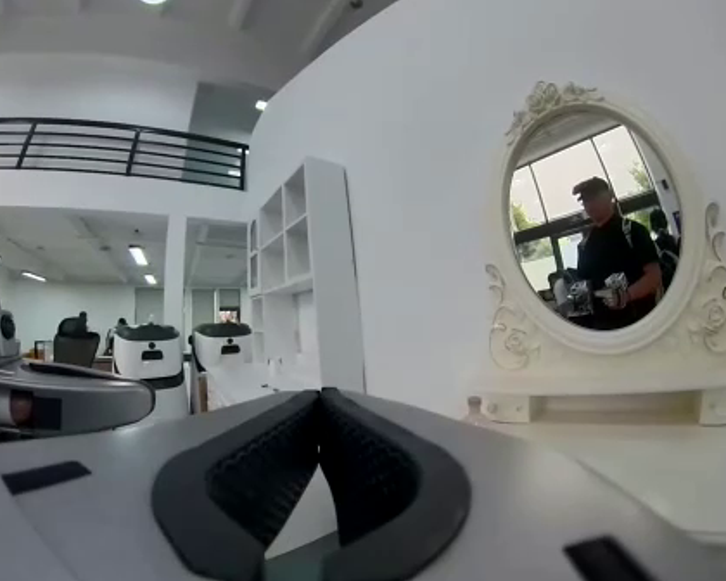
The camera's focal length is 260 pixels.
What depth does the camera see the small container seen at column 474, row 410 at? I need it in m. 0.53 m
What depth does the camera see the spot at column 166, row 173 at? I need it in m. 2.58 m
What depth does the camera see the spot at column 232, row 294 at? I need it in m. 6.29 m
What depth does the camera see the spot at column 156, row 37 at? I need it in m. 2.26 m
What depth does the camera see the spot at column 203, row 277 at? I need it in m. 5.19 m
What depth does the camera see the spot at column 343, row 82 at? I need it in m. 1.35 m
